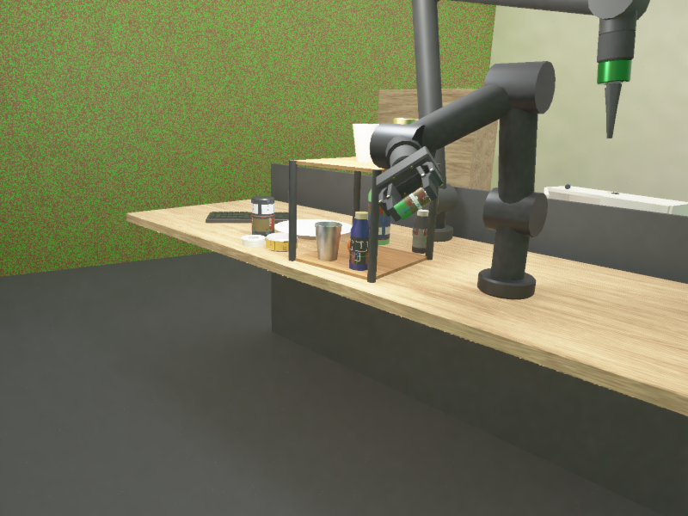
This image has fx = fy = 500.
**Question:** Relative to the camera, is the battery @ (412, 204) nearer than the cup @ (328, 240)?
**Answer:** Yes

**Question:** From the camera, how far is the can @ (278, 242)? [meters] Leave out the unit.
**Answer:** 1.30

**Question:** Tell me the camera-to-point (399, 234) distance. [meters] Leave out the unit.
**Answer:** 1.57

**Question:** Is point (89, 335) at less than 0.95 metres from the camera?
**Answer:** No

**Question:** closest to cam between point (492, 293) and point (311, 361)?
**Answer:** point (492, 293)

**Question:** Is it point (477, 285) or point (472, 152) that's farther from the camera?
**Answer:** point (472, 152)

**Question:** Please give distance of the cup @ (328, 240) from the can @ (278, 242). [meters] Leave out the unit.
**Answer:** 0.17

